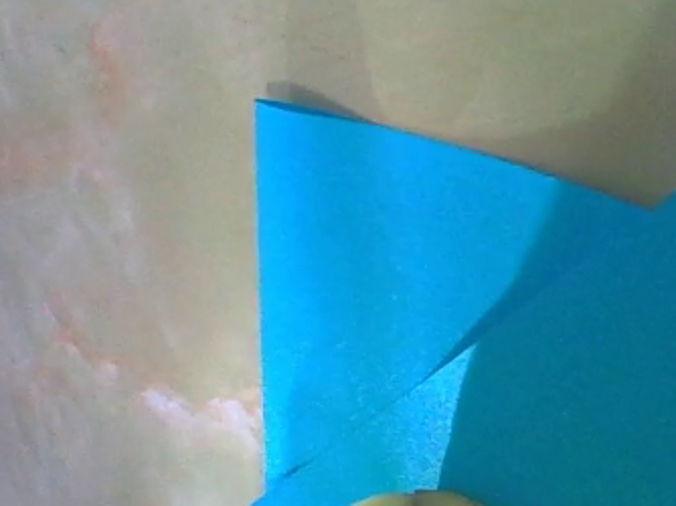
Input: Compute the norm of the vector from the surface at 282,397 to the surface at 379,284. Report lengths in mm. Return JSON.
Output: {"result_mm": 29}
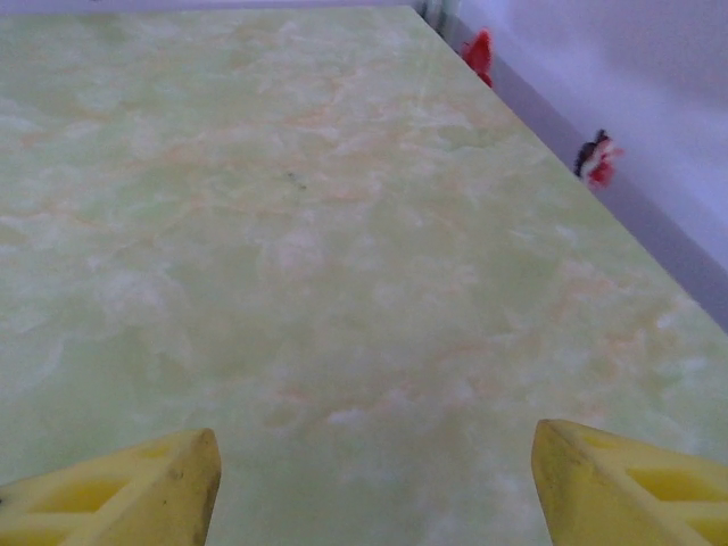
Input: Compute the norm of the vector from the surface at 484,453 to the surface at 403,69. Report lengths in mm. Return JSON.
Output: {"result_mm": 302}
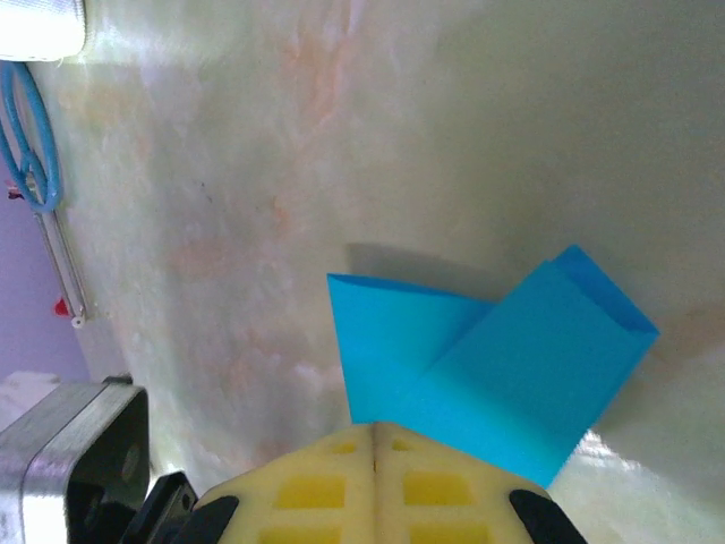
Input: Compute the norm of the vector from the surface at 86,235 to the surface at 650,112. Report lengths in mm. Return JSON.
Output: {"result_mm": 412}
